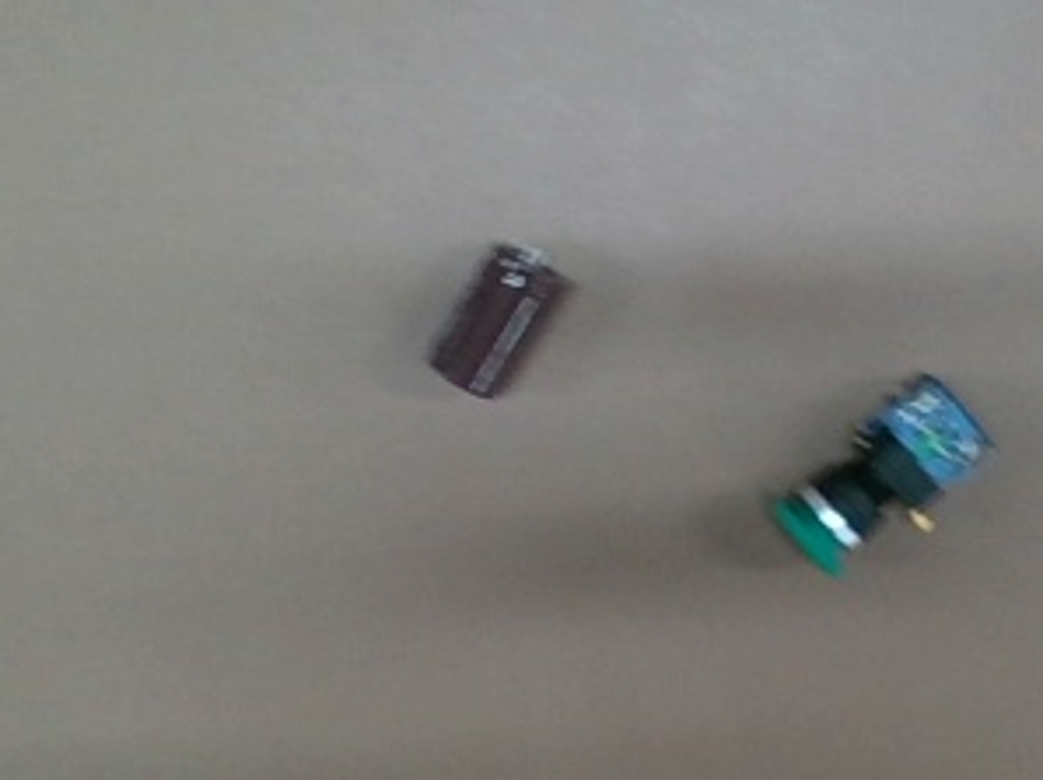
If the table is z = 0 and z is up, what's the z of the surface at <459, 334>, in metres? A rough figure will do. 0.02 metres
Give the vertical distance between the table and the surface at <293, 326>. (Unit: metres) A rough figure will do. 0.00 metres
